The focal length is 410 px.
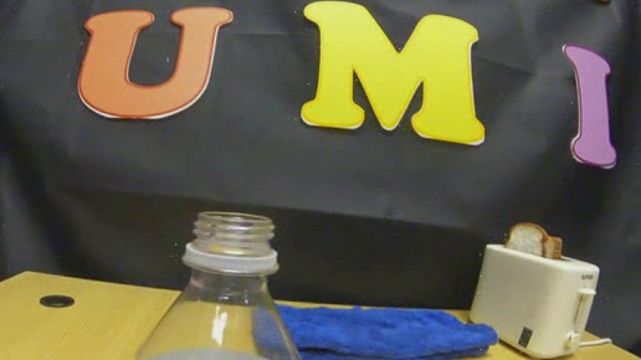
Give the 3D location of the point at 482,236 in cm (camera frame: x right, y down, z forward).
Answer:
(30.2, 10.0, 67.4)

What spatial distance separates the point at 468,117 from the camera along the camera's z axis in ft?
2.26

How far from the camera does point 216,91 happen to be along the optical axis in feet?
2.09

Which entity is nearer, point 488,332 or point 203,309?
point 203,309

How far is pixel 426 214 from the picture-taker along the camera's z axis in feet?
2.15

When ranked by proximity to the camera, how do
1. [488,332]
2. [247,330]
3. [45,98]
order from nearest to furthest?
1. [247,330]
2. [488,332]
3. [45,98]

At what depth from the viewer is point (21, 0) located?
0.60 m

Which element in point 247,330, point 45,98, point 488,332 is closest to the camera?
point 247,330

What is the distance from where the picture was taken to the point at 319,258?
0.62 meters

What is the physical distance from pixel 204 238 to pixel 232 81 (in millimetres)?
591

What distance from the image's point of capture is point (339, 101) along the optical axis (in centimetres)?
65.5

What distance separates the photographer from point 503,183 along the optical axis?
0.69m

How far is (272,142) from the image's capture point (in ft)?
2.07

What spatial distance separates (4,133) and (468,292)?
939mm

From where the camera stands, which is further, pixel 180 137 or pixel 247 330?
pixel 180 137

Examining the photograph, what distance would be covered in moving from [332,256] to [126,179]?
14.50 inches

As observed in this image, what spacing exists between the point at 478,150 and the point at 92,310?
0.69 metres

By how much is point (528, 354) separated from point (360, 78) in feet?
1.81

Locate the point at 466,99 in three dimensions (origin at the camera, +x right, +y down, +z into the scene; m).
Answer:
(0.279, -0.174, 0.691)

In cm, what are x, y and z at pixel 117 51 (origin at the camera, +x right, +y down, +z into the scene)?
(-35.3, -29.1, 63.3)

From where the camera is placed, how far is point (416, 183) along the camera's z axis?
659mm

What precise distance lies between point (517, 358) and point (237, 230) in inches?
21.10
